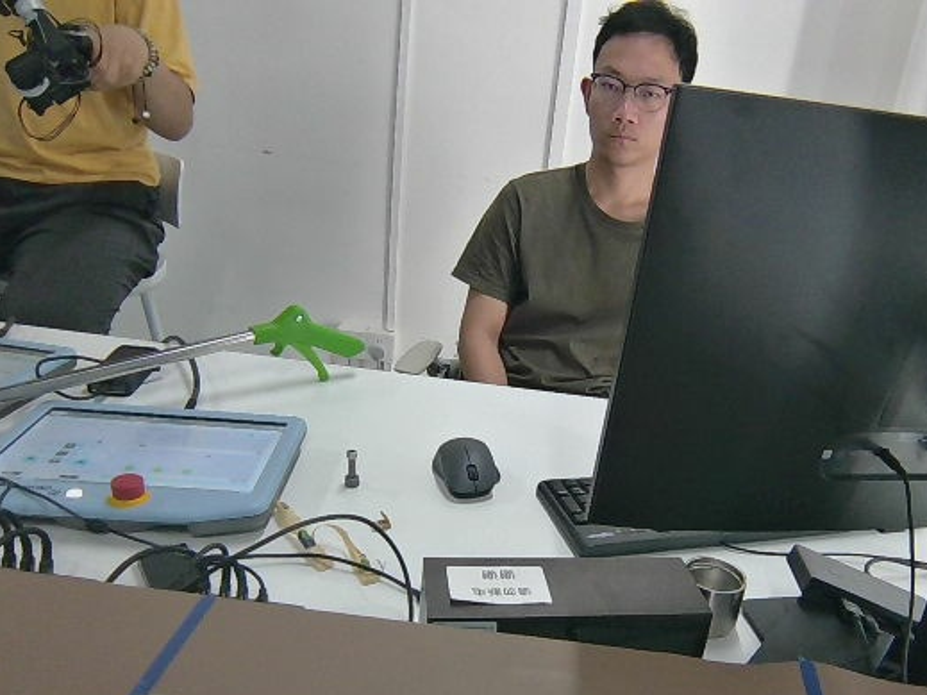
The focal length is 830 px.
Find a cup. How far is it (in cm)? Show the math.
Pixel: (720, 579)
Opposite edges: (712, 558), (733, 628)
Apparent size = √((733 - 712)² + (628 - 558)²) = 73 px
Actual size ≈ 6.4 cm
Depth = focal length · actual size / apparent size = 830 · 6.4 / 73 = 72.8 cm
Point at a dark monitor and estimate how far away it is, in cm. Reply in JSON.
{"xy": [835, 251], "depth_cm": 54.8}
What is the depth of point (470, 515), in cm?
88.0
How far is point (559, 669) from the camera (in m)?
0.524
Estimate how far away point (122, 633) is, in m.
0.507
